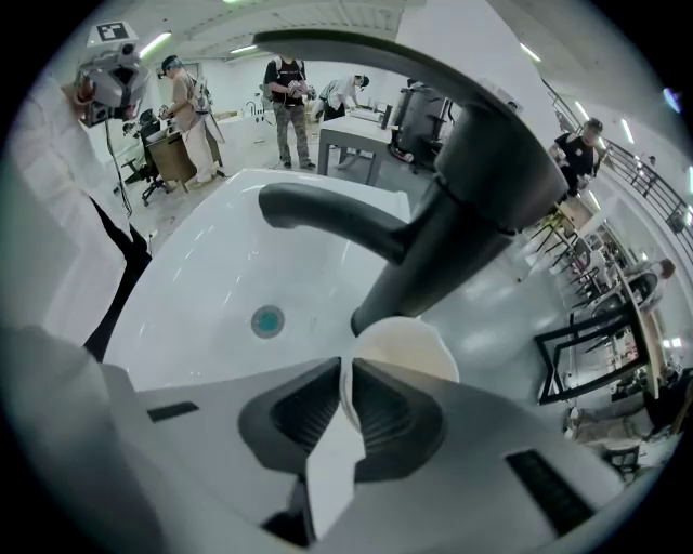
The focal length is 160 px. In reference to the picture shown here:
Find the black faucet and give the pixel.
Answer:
[455,206]

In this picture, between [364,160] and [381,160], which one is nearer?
[381,160]

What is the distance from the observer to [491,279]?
95.8 cm

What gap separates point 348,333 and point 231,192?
0.350 m

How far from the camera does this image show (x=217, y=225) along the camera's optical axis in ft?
0.735

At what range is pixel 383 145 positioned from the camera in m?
0.767

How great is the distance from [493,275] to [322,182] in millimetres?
1341

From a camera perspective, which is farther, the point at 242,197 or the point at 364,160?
the point at 364,160

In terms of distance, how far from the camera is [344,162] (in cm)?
117.0

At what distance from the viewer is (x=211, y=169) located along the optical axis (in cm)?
152.1

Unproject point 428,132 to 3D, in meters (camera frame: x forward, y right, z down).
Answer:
(1.548, 1.010, -1.802)

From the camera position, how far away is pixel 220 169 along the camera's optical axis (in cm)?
168.7

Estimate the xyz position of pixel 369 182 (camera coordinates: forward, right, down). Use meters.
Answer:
(0.970, 0.139, -0.601)

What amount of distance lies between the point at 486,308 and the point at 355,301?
3.519 ft

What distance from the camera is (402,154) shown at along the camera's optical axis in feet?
6.057

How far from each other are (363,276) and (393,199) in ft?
0.703

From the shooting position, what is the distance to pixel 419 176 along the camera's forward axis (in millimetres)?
1763

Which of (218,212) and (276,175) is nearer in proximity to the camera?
(218,212)
